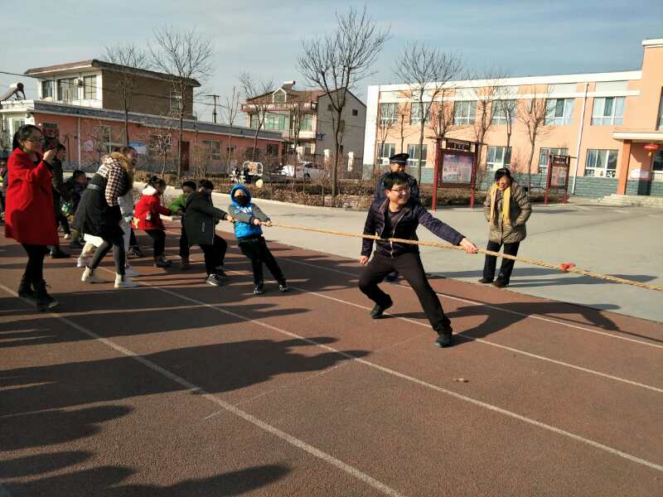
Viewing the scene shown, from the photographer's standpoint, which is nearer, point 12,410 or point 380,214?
point 12,410

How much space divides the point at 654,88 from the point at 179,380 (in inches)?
1476

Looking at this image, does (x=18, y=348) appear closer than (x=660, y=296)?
Yes

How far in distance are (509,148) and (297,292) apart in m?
38.3

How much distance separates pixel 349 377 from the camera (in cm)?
457

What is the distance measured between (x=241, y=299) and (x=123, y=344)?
1.96m

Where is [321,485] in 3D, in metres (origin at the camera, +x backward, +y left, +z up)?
(-3.02, 0.06, -1.37)

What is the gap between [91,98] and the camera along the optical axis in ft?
142

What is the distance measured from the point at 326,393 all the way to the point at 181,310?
273 cm

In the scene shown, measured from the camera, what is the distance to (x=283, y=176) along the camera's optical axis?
33.0 metres

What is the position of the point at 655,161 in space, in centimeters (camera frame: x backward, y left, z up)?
(-3347, -2079, 555)

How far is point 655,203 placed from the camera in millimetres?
30531

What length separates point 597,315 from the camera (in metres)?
6.84

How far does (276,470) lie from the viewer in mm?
3152

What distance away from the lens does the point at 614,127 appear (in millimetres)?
37188

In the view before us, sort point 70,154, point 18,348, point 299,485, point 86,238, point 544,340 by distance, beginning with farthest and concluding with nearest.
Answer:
point 70,154, point 86,238, point 544,340, point 18,348, point 299,485

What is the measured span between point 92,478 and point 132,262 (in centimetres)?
631

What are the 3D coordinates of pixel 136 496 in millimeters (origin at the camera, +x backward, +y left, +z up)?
(-2861, 1069, -1360)

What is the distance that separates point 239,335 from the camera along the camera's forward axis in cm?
550

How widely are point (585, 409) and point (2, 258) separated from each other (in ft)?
28.7

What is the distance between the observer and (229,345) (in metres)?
5.18

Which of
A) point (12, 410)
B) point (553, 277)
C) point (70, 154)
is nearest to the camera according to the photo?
point (12, 410)

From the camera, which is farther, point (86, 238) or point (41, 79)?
point (41, 79)
